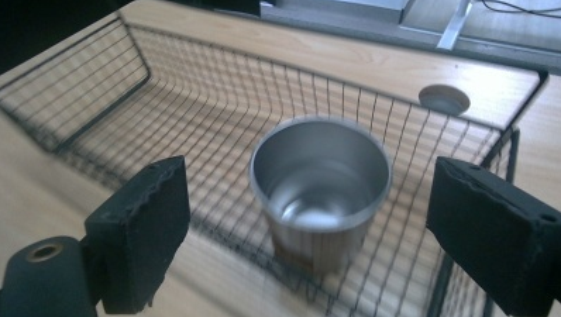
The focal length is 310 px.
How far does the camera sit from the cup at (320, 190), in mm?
234 millimeters, roughly.
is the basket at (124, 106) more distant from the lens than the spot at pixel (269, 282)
yes
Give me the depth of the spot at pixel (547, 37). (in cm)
Estimated at 146.9 centimeters.
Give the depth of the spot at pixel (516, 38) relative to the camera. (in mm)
It's about 1482 millimeters away.
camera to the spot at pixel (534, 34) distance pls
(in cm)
Around 149.0 centimeters.
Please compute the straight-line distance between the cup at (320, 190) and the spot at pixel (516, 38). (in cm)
It's about 179.1 centimeters.
